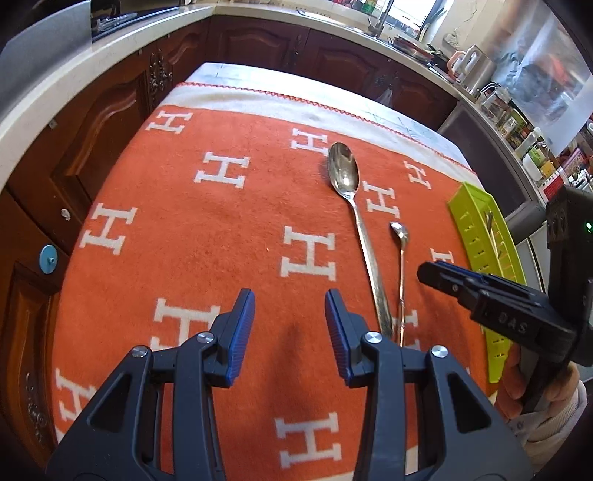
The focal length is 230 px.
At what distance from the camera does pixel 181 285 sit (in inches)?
5.75

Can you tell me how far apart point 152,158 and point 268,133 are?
0.135 metres

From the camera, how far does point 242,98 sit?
0.281 metres

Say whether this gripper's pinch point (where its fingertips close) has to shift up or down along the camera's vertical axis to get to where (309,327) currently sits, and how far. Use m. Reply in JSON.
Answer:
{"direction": "down", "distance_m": 0.035}

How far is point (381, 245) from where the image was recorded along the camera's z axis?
21.2 cm

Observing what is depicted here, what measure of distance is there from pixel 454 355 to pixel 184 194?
1.032ft

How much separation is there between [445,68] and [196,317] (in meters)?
1.586

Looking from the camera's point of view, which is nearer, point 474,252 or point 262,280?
point 262,280

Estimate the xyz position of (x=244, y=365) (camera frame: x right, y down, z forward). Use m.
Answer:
(-0.031, 0.089, 0.131)

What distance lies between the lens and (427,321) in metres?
0.182

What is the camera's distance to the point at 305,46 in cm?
63.0

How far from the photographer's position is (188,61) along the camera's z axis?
499mm

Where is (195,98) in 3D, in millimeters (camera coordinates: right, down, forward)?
(-132, -187, 258)

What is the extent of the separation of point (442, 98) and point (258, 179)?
1.088 meters

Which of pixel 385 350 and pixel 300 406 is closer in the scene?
pixel 385 350

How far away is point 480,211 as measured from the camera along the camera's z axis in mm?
309

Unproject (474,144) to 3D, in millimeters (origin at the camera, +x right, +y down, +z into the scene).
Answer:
(771, -369, 666)

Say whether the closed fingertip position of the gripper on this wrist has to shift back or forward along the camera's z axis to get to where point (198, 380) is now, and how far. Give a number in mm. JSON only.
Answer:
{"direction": "back", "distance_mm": 76}

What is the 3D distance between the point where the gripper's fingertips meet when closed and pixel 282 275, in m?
0.041

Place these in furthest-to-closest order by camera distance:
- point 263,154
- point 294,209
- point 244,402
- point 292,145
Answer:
point 292,145
point 263,154
point 294,209
point 244,402

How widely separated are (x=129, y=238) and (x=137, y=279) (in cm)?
3.6

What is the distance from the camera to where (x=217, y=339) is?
0.077m

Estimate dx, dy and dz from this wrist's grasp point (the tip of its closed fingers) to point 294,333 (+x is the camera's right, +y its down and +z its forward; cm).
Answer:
(0.3, 3.7, 2.1)

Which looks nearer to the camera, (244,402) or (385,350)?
(385,350)

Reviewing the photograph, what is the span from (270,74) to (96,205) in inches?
14.65

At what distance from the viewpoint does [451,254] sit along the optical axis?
0.783 ft

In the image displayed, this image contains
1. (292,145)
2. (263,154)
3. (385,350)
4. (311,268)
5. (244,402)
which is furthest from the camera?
(292,145)
